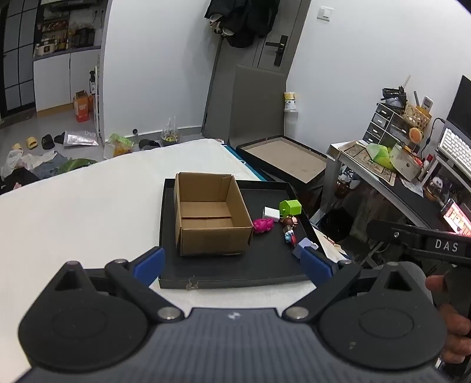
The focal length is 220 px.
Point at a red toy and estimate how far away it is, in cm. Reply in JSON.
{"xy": [262, 225], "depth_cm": 58.8}
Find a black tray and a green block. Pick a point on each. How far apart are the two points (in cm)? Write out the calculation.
Black tray: at (268, 262), depth: about 53.8 cm
Green block: at (288, 208), depth: about 65.0 cm
Offset in the image plane: about 15.4 cm
Depth offset = 65.0 - 53.8 = 11.2 cm
Distance = sqrt(offset in the image plane^2 + depth offset^2) = sqrt(15.4^2 + 11.2^2) = 19.0 cm
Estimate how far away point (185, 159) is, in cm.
82.8
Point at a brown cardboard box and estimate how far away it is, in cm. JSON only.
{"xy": [218, 229], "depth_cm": 45.2}
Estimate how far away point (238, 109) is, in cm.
104.4
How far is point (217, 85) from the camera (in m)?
1.75
